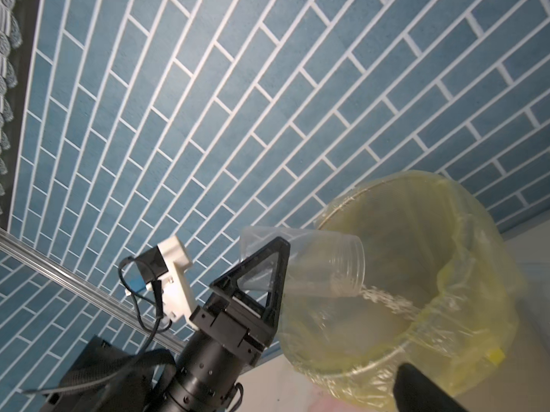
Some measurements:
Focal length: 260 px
the yellow bag at (464, 244) offset left or right of the gripper	0.158 m to the right.
camera-to-yellow bag at (464, 244) distance	0.204 m.
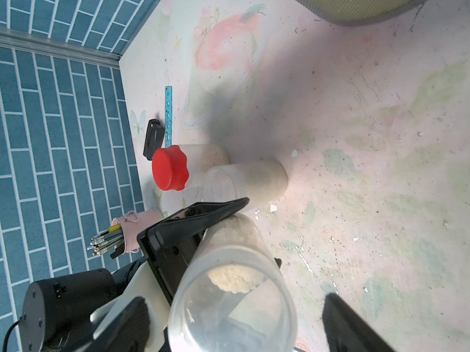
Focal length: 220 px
the red cap at (169, 168) offset left or right of the gripper	0.097 m to the left.
camera-to-red cap at (169, 168) distance	0.352 m.
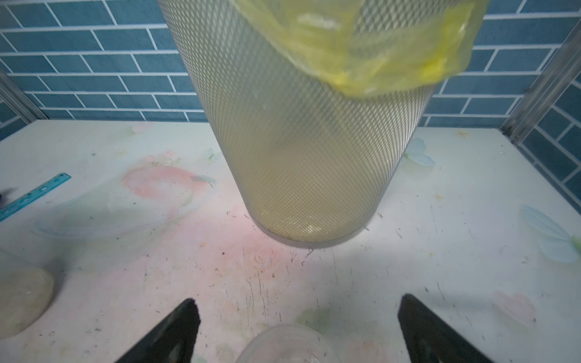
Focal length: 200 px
the yellow bag at (377, 47) offset left or right of the gripper	0.039 m to the right.
camera-to-yellow bag at (377, 47) distance	0.098 m.
